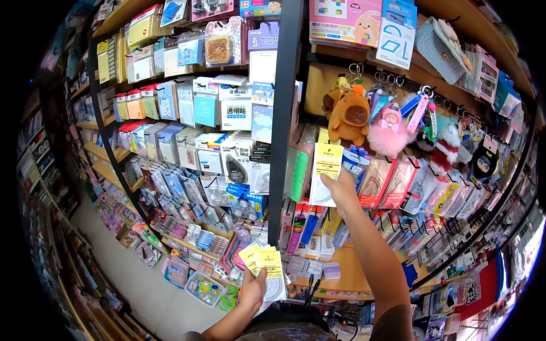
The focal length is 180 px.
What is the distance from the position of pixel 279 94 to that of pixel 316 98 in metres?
0.32

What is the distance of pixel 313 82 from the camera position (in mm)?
511

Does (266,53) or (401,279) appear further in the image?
(266,53)

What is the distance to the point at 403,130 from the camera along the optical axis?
307mm

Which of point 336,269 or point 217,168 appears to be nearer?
point 217,168

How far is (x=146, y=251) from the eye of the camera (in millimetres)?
1222

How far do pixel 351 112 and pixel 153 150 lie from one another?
2.265ft

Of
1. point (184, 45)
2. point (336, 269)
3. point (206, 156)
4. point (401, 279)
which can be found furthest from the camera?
point (336, 269)

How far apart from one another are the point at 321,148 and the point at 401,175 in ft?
0.91

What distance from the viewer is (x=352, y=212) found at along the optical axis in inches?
11.84

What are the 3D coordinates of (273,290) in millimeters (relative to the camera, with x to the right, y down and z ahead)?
(-26, 306, 373)

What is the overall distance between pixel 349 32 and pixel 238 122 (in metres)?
0.34

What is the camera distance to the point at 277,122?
0.29 m

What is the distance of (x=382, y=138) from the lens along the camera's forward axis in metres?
0.32

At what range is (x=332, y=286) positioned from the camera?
794 millimetres

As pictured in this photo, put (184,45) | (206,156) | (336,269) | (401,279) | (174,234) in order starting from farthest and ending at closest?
(174,234) > (336,269) > (206,156) > (184,45) > (401,279)

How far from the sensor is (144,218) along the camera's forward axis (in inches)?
36.45

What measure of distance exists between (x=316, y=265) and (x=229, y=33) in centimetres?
103.0

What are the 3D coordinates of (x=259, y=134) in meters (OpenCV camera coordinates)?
(-0.056, -0.083, 0.396)

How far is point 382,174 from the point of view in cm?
44.3

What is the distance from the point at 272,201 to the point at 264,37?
1.272 ft

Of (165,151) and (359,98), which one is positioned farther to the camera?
(165,151)

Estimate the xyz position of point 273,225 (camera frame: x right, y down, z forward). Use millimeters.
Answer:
(-29, 152, 471)
